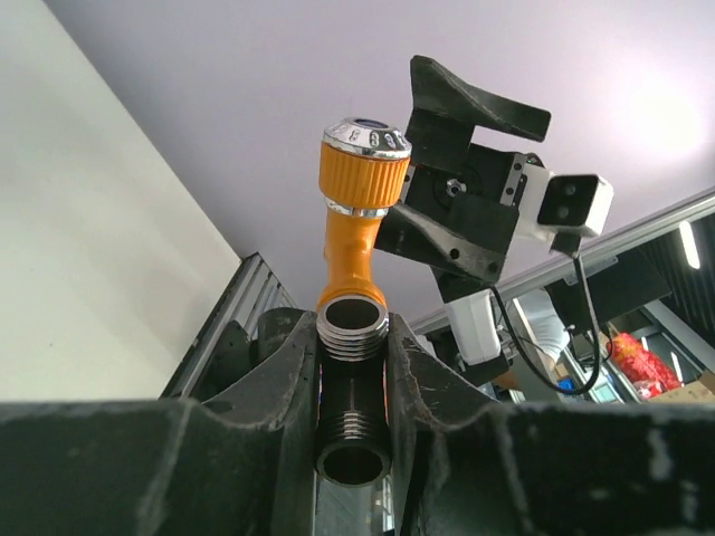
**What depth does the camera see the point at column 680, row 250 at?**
136.8 inches

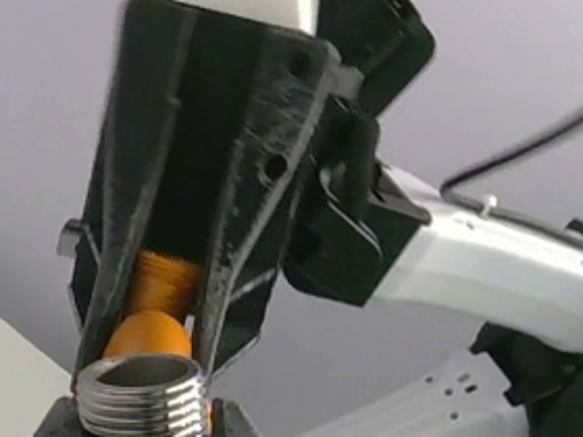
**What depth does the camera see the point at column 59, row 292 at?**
32.8 inches

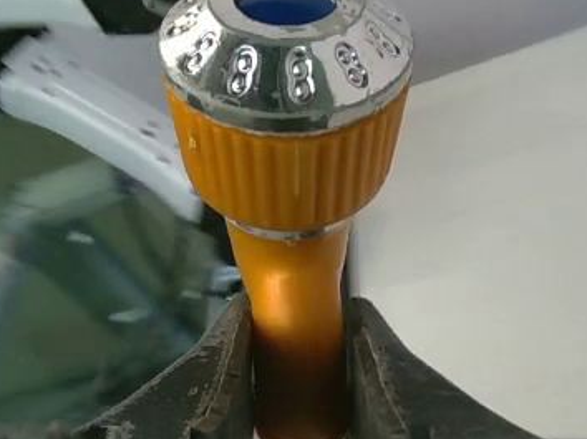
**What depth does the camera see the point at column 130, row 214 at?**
36.9 inches

